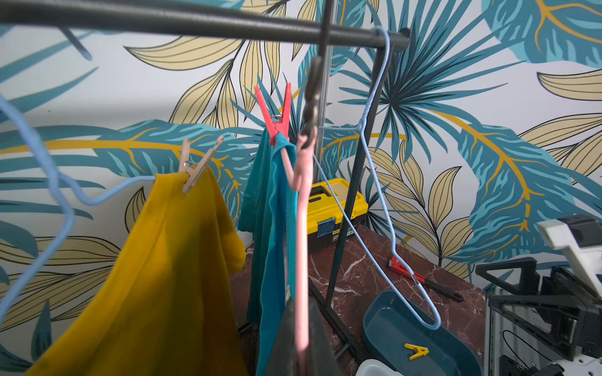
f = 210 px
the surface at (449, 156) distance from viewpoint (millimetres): 619
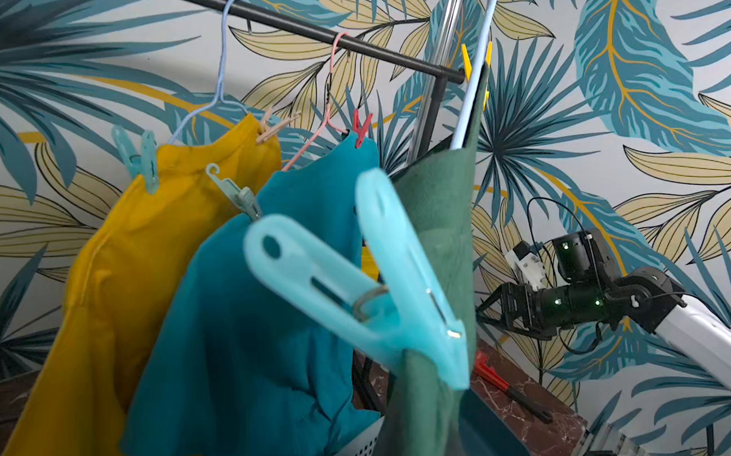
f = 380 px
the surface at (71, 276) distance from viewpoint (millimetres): 277
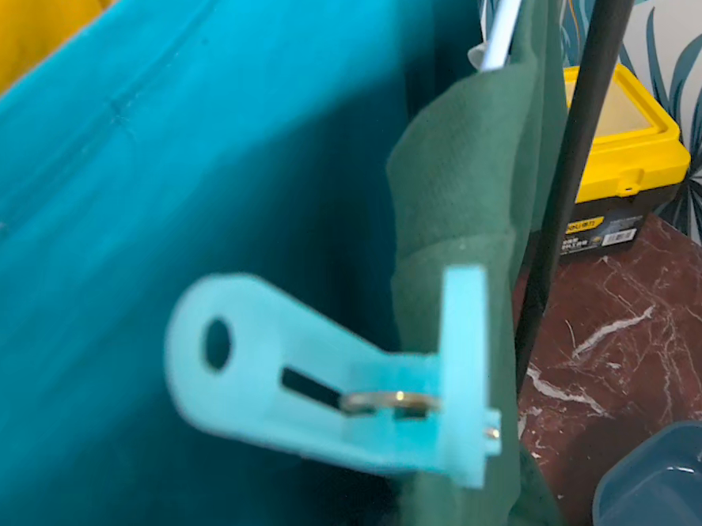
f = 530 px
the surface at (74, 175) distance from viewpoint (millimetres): 131
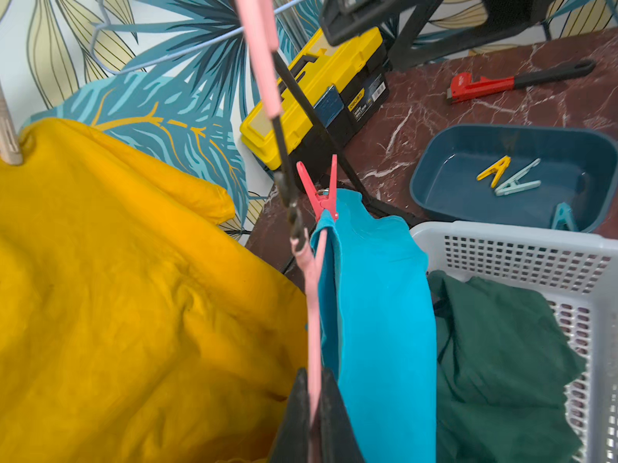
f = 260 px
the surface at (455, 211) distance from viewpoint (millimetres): 457
